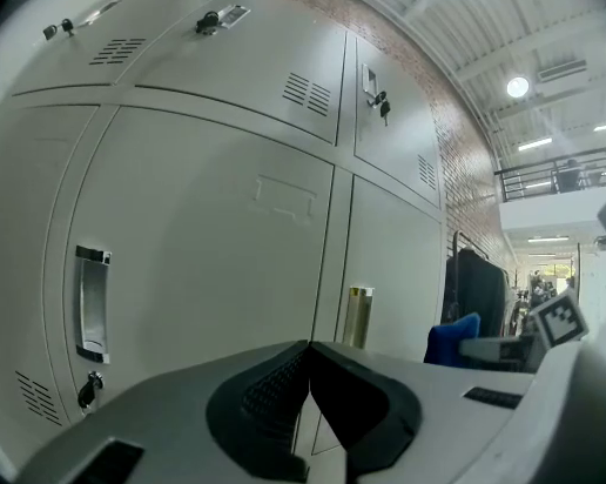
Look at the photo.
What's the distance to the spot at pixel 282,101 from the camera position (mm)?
185
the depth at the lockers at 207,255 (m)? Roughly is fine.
0.14
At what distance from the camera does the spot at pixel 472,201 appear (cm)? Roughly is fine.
160
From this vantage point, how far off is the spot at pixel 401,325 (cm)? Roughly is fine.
24
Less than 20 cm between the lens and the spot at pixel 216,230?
yes
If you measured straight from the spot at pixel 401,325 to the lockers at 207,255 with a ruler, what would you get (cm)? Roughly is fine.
28
